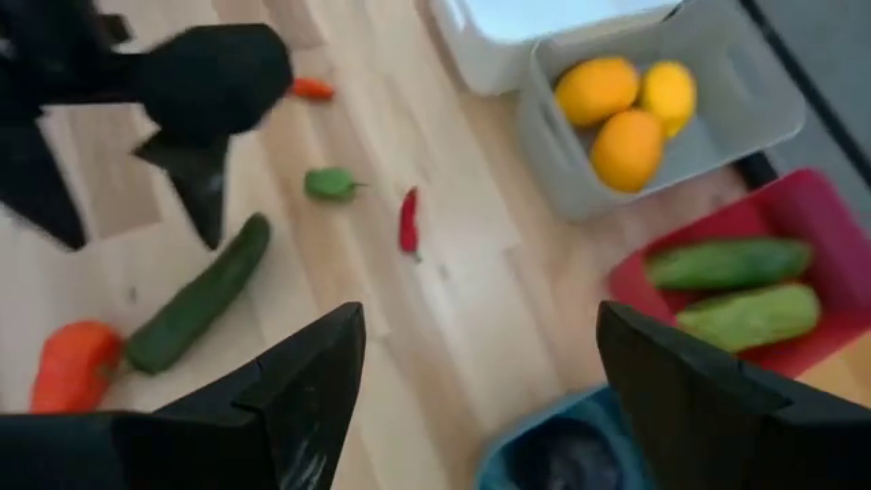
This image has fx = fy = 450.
hey, in this photo is the yellow lemon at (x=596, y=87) on the left or right side of the dark green long vegetable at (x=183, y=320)?
A: left
B: right

B

Against the dark green long vegetable, is the red chili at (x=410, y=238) positioned right or left in this shot?
A: right
B: left

A

If the robot picked up the grey basket at (x=749, y=117), would it need to carry it left or right to reach the yellow lemon?
A: left
B: right

A

If someone slid the dark green long vegetable over to the grey basket at (x=749, y=117), would it travel up or down in the frame?
A: down
B: up

B

If the yellow lemon were slid to the red chili, which way would it move in the image, down or up?
A: down
B: up

A

With the gripper camera view in mind, would the dark green long vegetable be wider than 5 cm?
A: Yes
B: No

B

